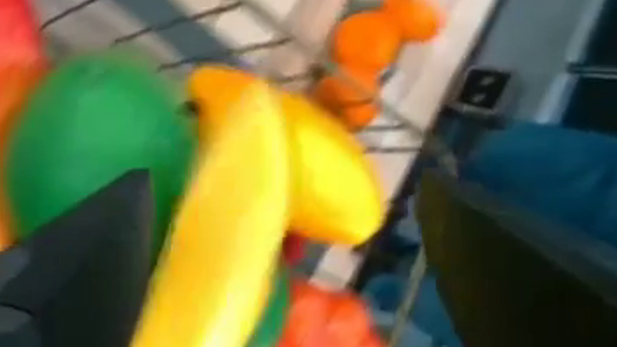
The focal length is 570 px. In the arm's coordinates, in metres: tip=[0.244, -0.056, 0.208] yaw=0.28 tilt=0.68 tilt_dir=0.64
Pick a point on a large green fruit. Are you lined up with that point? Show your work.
Large green fruit: at (105, 124)
Where the gripper would land if it went straight down: (114, 136)
Gap right in the image: about -0.001 m
Gap up in the image: about 0.003 m
Image right, in the arm's axes = (cos(yaw), sin(yaw)) = (cos(0.28), sin(0.28)) = (0.961, 0.276)
Image up, in the arm's axes = (-sin(yaw), cos(yaw)) = (-0.276, 0.961)
Move = gap right * image right + gap up * image up = -0.001 * (0.961, 0.276) + 0.003 * (-0.276, 0.961) = (-0.002, 0.003) m
Goal = tip + move = (0.244, -0.056) + (-0.002, 0.003) = (0.242, -0.053) m
Length of the move = sqrt((-0.002)^2 + 0.003^2) = 0.004 m
Lined up (within 0.02 m)? 0.004 < 0.02, so yes
